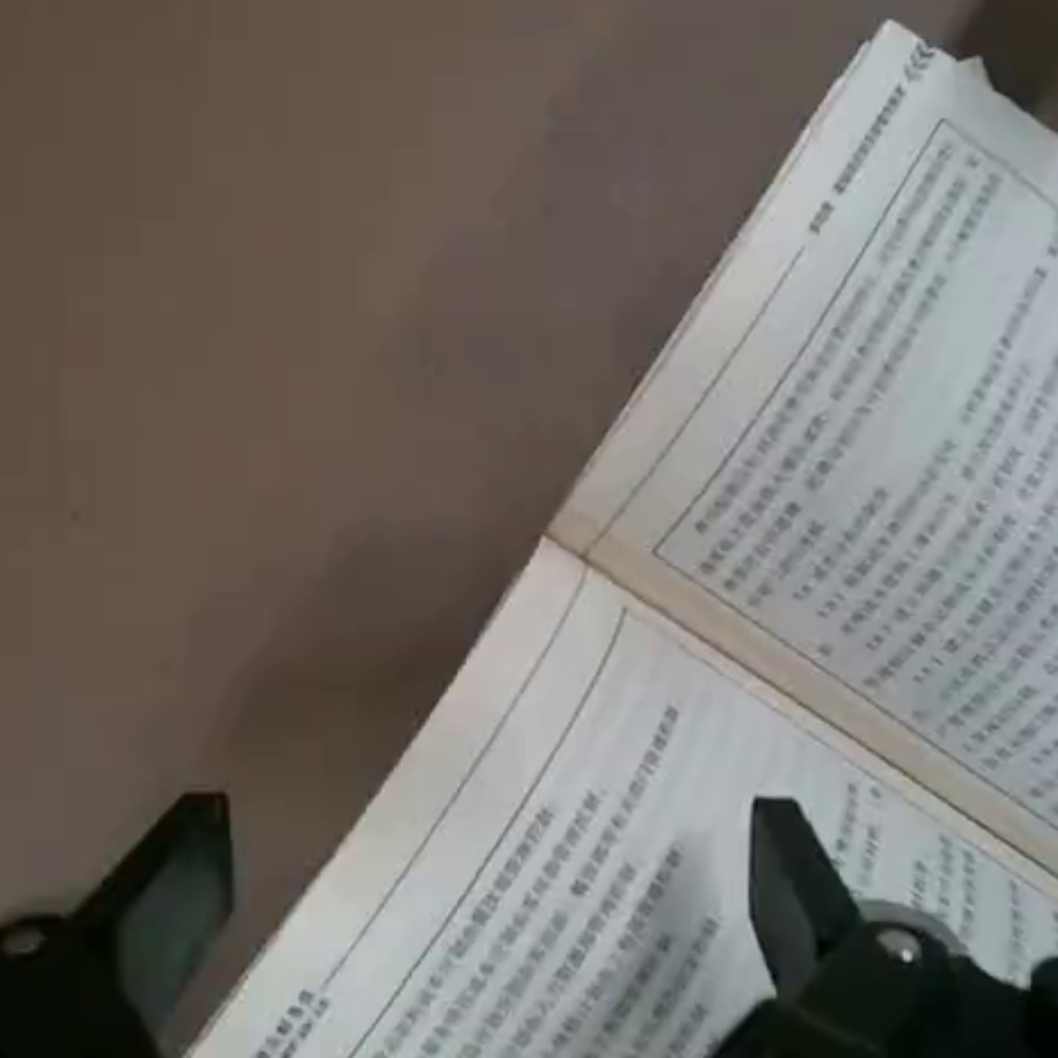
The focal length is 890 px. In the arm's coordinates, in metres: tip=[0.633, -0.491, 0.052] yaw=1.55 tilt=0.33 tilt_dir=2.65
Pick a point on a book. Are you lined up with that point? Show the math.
Book: at (906, 556)
Where the gripper would land: (490, 800)
Gap right in the picture ~ 0.094 m
Gap up in the picture ~ 0.050 m
Picture right, in the arm's axes = (cos(yaw), sin(yaw)) = (cos(1.55), sin(1.55)) = (0.021, 1.000)
Picture up, in the arm's axes = (-sin(yaw), cos(yaw)) = (-1.000, 0.021)
Move = gap right * picture right + gap up * picture up = 0.094 * (0.021, 1.000) + 0.050 * (-1.000, 0.021) = (-0.048, 0.095) m
Goal = tip + move = (0.633, -0.491) + (-0.048, 0.095) = (0.585, -0.396) m
Distance to move = sqrt((-0.048)**2 + 0.095**2) = 0.106 m
Lined up (within 0.02 m)? 0.106 >= 0.02, so no
